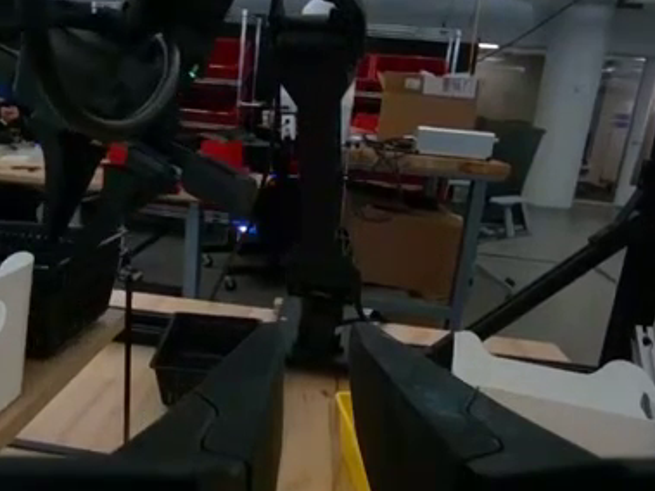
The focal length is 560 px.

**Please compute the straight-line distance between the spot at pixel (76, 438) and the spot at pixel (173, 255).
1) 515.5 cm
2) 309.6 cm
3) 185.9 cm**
2) 309.6 cm

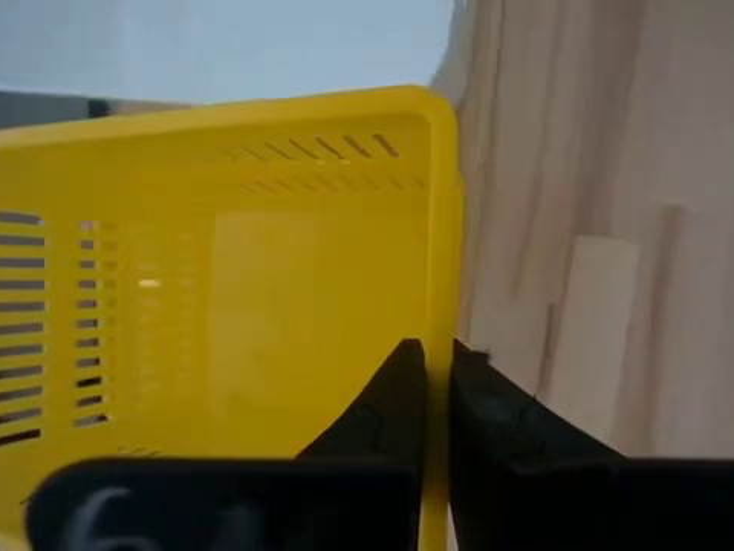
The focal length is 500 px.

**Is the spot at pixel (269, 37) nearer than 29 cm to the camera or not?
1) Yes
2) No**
2) No

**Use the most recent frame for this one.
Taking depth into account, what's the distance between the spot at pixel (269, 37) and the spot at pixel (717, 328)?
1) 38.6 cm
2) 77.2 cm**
1) 38.6 cm

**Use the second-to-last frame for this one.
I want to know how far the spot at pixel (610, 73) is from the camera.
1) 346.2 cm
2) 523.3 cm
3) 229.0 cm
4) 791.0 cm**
2) 523.3 cm

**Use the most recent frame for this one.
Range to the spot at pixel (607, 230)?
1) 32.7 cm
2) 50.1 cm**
1) 32.7 cm

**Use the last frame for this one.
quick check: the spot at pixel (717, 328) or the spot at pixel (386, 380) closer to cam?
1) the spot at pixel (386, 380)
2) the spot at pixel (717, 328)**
1) the spot at pixel (386, 380)

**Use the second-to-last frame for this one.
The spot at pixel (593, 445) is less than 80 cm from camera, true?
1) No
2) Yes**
2) Yes

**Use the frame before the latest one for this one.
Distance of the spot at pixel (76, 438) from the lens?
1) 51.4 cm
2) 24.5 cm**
1) 51.4 cm

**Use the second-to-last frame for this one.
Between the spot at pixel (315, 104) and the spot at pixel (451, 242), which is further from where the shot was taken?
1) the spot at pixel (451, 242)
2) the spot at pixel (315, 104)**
1) the spot at pixel (451, 242)

